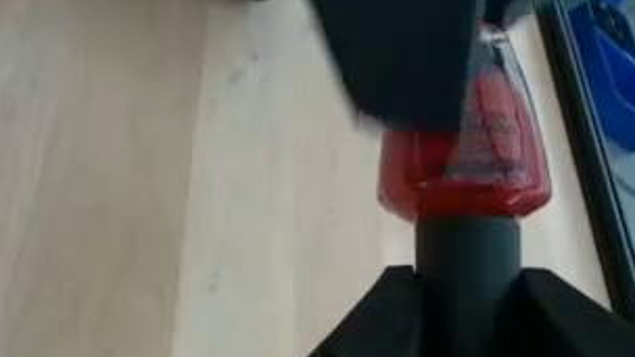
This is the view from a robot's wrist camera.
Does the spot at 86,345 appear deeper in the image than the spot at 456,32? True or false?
True

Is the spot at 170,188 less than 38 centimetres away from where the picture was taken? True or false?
True

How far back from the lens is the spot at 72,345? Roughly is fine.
19 centimetres

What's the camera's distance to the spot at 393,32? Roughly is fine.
8 centimetres

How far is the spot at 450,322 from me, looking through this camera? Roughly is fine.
9 centimetres

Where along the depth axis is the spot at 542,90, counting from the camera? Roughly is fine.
49 centimetres

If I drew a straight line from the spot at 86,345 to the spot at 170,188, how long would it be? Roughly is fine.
6 centimetres

